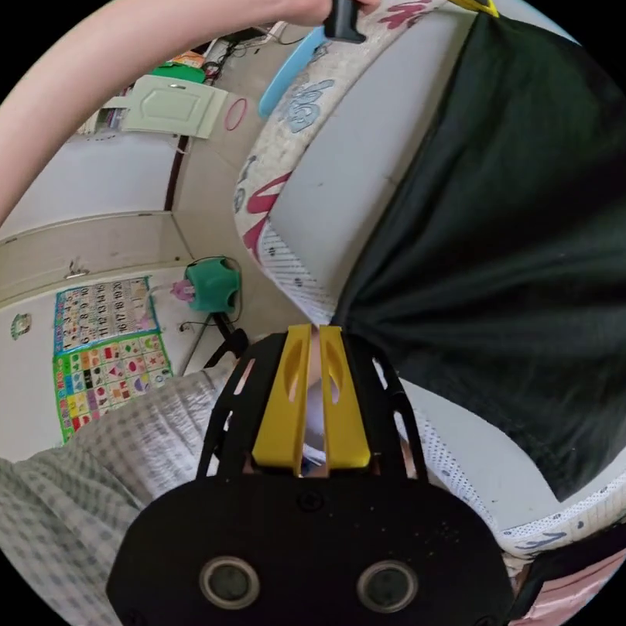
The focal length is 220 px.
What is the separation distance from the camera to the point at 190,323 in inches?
46.91

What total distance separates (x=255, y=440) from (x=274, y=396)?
0.059ft

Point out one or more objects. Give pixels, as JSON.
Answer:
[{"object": "black short sleeve", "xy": [530, 250]}]

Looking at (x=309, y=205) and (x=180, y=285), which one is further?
(x=180, y=285)

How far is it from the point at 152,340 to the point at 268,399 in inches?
49.79

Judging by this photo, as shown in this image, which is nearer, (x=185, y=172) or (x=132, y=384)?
(x=132, y=384)

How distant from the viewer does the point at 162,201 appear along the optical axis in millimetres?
1785

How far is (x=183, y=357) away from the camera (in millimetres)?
1051

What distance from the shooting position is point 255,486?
4.3cm

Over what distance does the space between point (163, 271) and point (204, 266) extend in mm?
566

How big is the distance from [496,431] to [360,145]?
233mm

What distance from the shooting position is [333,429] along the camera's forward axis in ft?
0.212

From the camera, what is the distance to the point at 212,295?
3.583 feet

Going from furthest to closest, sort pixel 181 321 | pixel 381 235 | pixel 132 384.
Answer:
pixel 181 321 → pixel 132 384 → pixel 381 235

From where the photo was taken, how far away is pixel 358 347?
0.099 meters

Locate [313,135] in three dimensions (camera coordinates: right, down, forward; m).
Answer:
(-0.001, -0.161, 0.163)

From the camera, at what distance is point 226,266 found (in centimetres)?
118.2

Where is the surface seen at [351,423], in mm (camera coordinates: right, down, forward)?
(13, 36, 66)
